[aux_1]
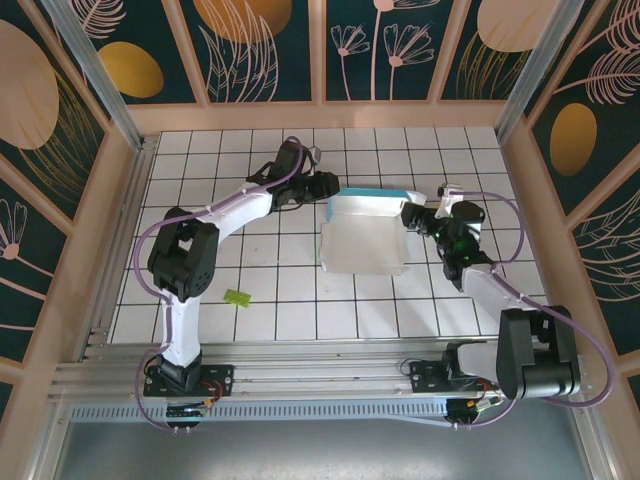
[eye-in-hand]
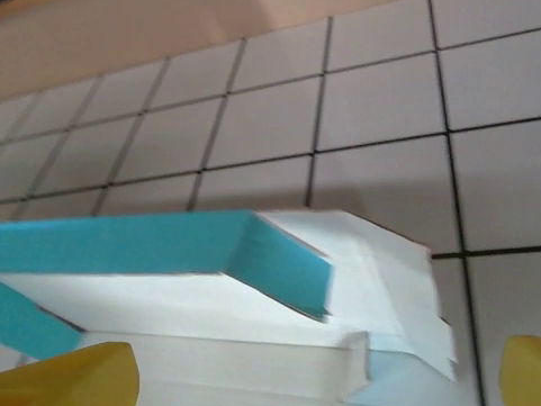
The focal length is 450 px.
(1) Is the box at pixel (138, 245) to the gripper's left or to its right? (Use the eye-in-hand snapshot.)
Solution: left
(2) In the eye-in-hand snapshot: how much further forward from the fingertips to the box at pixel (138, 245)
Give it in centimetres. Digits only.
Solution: 6.3
